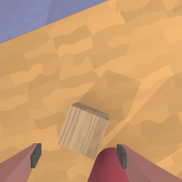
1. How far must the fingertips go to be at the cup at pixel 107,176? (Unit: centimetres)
approx 6.9 centimetres
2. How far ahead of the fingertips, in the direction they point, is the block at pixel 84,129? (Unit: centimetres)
That'd be 9.0 centimetres.
